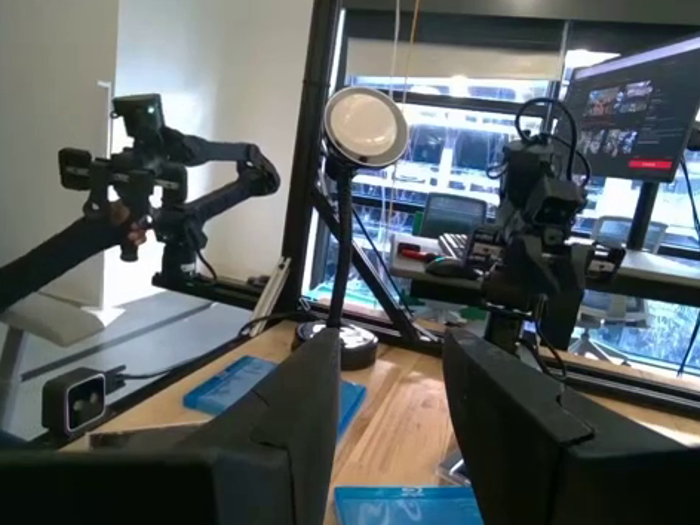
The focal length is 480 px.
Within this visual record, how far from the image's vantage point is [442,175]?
342.4cm

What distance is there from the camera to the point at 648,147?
1166mm

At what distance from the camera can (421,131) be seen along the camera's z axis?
3437 mm

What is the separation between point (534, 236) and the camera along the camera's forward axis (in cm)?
55.8

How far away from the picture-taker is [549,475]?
60 mm

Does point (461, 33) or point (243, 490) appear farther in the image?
point (461, 33)

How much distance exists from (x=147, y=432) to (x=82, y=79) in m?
2.44

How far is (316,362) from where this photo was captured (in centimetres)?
8.6

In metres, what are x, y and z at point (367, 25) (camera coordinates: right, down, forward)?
(0.130, -1.774, 3.603)

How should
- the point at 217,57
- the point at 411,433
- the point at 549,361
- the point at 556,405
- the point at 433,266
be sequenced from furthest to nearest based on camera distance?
the point at 217,57, the point at 433,266, the point at 549,361, the point at 411,433, the point at 556,405

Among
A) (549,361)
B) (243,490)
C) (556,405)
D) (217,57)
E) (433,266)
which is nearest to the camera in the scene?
(243,490)

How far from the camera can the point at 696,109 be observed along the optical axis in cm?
103.8

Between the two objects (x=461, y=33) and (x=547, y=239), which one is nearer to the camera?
(x=547, y=239)

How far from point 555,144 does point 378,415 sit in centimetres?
40.1

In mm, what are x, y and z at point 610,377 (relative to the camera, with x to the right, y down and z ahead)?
(414, 183, 761)

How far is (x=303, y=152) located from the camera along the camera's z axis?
0.80 meters

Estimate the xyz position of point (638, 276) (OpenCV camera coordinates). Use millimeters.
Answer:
(679, 33, 1128)

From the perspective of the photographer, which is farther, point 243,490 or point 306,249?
point 306,249

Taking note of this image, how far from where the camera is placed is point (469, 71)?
3441 mm

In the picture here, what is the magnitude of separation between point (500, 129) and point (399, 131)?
2.88m

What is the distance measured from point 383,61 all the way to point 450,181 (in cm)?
103.2

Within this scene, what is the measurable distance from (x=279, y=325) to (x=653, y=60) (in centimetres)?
111.6

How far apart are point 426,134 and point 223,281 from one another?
9.167 feet
